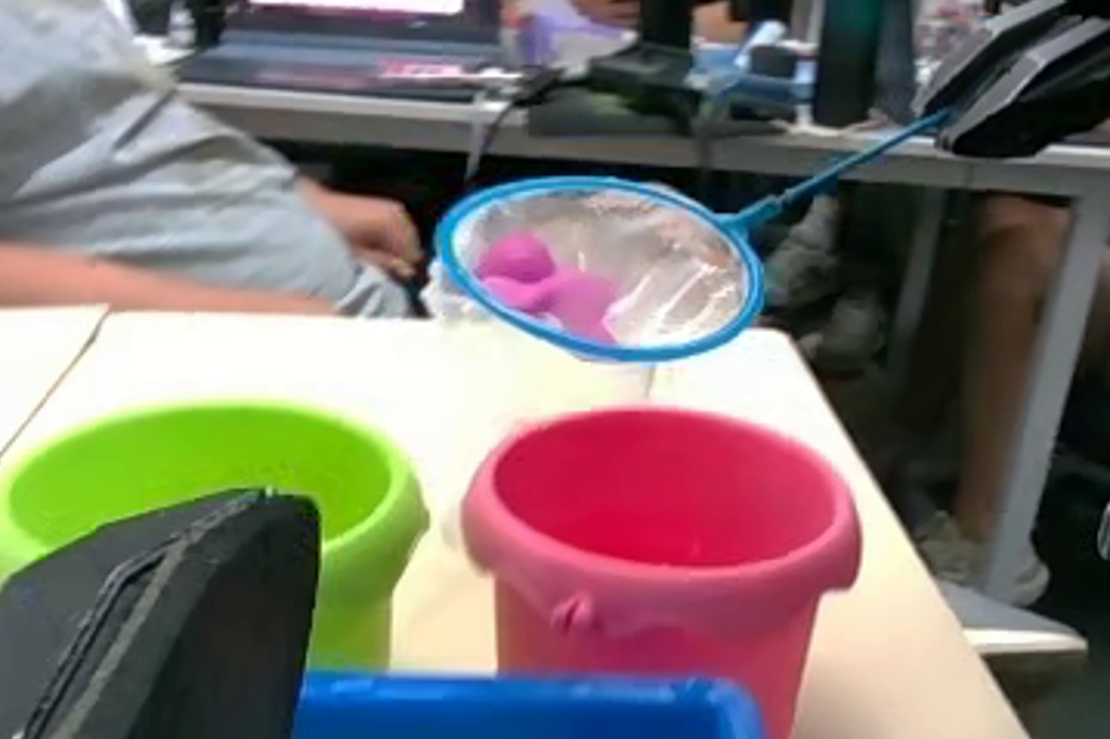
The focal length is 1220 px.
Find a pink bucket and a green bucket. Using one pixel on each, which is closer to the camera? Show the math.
Pink bucket: at (684, 582), depth: about 32.1 cm
Green bucket: at (137, 462), depth: about 37.7 cm
Depths: 32.1 < 37.7
Answer: pink bucket
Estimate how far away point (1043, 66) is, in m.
0.34
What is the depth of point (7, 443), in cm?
56.1
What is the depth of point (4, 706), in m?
0.06
